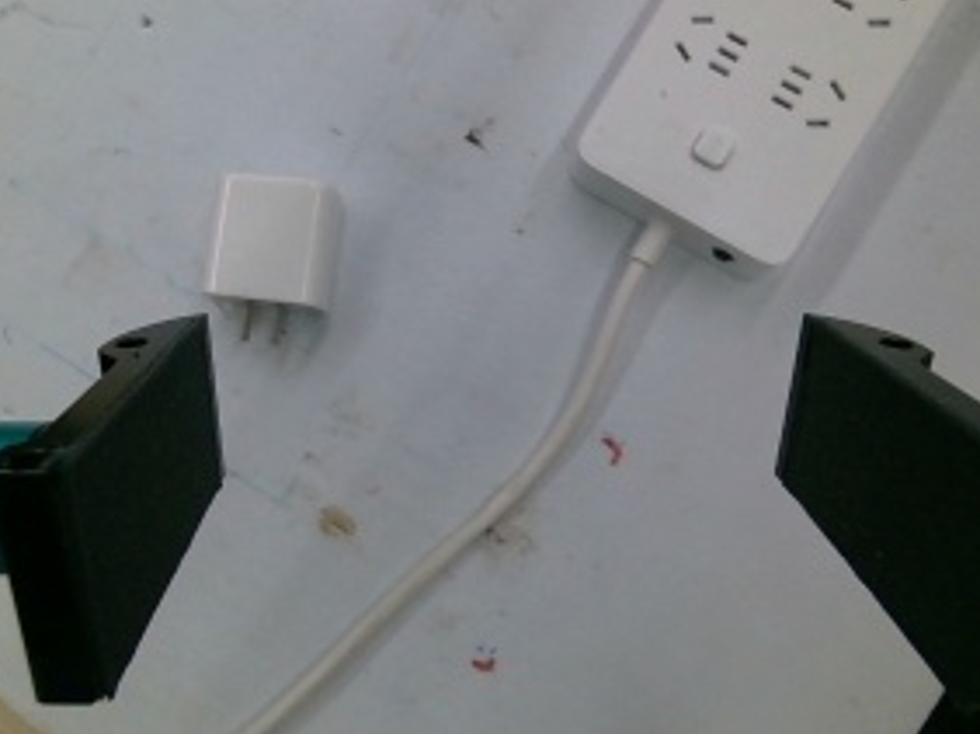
(1) Using the usual image convention with the origin at the top-left corner, which has a greater row index: the white cube-shaped plug adapter or the power strip?
Solution: the white cube-shaped plug adapter
(2) Looking from the bottom of the picture upward, is the white cube-shaped plug adapter seen later than the power strip?
Solution: no
(3) With a barrier placed midway between the white cube-shaped plug adapter and the power strip, which side of it in the image, right or left, would the arm reach to grab the white cube-shaped plug adapter?
Solution: left
(4) Of the power strip and the white cube-shaped plug adapter, how many sit further right in the photo than the white cube-shaped plug adapter: none or one?
Solution: one
